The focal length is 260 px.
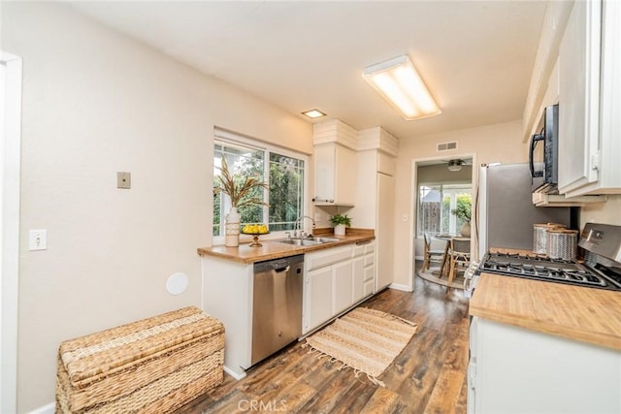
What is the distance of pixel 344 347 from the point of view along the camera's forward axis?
2393 millimetres

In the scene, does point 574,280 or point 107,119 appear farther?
point 107,119

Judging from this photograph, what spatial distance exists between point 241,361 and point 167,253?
1.01 m

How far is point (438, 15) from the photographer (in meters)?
1.62

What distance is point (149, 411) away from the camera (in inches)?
60.1

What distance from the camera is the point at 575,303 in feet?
3.31

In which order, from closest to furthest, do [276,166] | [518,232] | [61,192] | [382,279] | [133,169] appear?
[61,192] → [133,169] → [518,232] → [276,166] → [382,279]

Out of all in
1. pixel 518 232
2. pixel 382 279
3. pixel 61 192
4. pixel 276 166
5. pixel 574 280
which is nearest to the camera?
pixel 574 280

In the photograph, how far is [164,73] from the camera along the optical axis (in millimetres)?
2076

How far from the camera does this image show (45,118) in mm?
1537

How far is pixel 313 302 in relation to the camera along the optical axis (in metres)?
2.61

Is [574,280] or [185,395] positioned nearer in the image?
[574,280]

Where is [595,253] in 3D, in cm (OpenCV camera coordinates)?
(162, 26, 150)

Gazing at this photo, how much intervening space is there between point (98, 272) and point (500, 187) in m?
3.24

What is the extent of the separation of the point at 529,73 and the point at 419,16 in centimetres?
131

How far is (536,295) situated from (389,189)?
3142mm

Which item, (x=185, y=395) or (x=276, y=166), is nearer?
(x=185, y=395)

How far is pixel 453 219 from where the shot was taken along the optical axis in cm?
656

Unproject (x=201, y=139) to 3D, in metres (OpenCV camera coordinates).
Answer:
(-0.97, -0.60, 2.32)

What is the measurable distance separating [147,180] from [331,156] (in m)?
2.25

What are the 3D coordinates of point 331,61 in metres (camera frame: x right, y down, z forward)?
(0.17, -1.18, 2.14)

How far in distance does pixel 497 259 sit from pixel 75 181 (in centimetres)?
290

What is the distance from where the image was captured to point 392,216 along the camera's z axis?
4.30m
